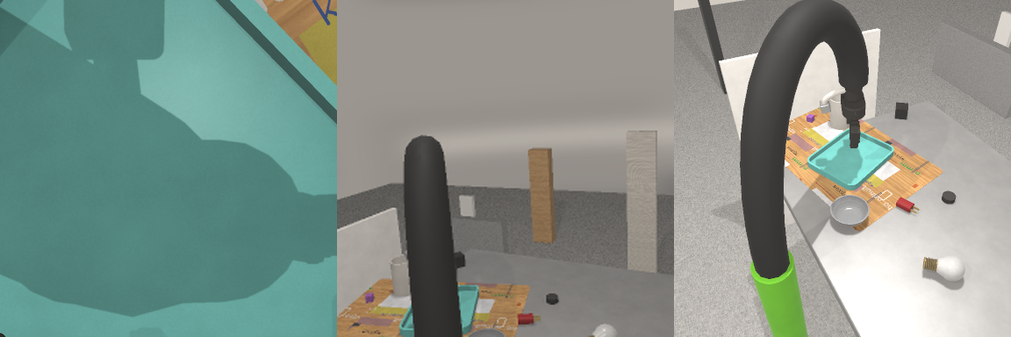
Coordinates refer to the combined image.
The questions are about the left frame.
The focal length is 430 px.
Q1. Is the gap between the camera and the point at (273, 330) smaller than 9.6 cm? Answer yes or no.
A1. no

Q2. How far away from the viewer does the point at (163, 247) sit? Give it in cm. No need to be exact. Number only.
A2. 17

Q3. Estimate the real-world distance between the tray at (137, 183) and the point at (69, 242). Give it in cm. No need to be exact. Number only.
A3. 4

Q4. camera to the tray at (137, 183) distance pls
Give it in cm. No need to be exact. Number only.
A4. 17

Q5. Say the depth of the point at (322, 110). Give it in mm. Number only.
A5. 162

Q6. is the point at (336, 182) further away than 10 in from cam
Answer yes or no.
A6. no

